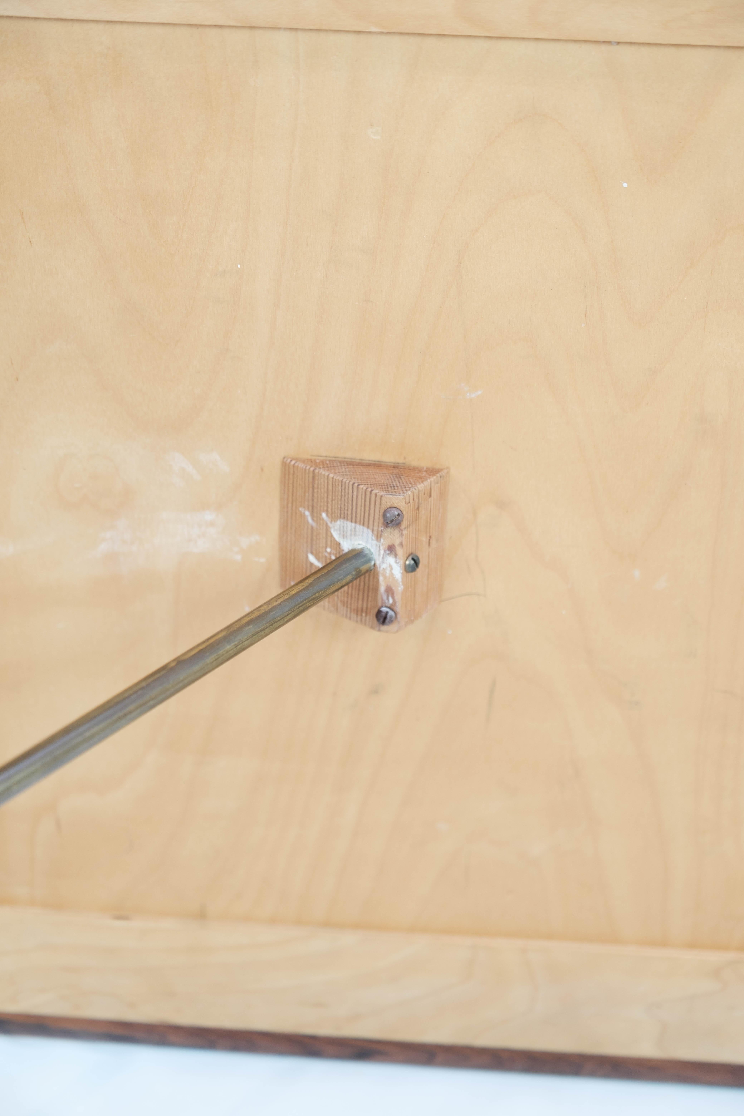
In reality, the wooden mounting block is 6.5 cm wide.
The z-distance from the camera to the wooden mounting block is 47.9 cm.
